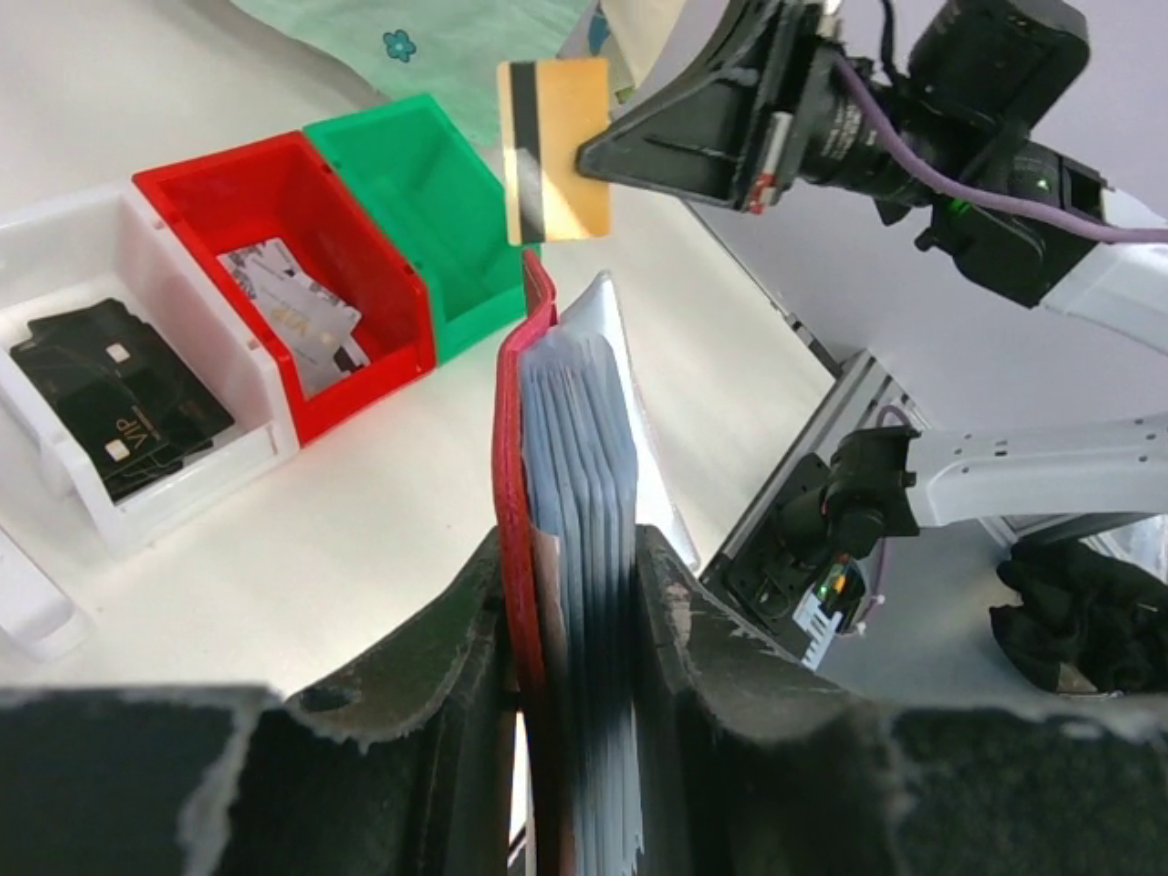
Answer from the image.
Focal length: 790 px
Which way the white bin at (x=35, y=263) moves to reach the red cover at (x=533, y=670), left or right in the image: right.
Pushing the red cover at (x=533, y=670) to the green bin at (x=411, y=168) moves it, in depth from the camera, farther
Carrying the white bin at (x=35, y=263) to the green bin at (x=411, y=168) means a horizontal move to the right in the frame.
